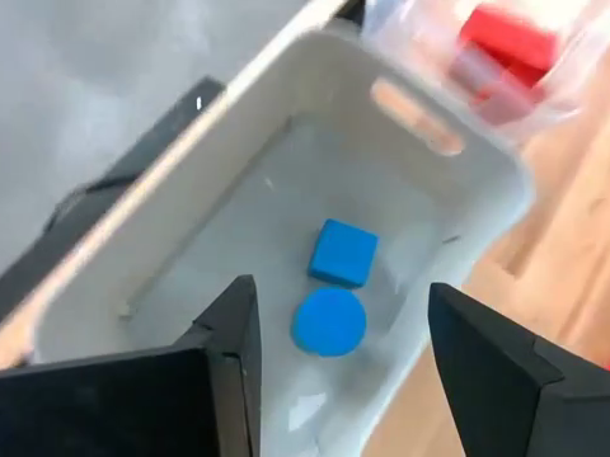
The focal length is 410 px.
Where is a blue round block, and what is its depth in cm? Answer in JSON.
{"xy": [329, 325], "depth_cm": 18.2}
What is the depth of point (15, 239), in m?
1.044
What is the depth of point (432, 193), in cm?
25.2
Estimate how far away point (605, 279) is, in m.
0.281
